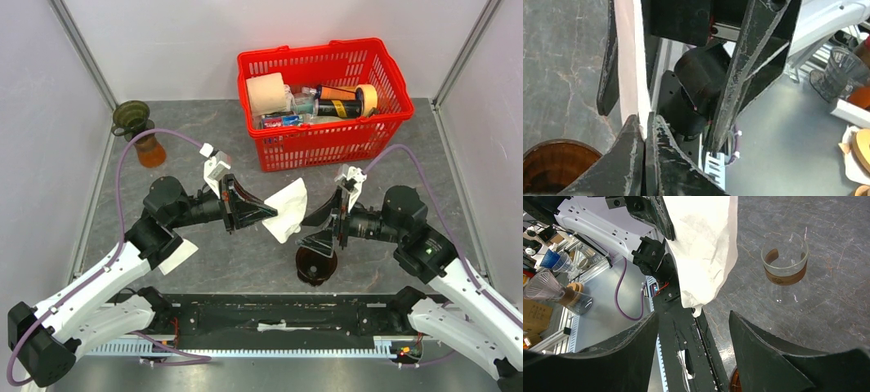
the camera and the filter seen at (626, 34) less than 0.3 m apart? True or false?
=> true
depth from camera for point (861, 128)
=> ~0.860 m
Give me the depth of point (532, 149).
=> ~0.375 m
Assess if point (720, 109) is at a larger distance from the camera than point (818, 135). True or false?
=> false
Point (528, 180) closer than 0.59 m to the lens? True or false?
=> true
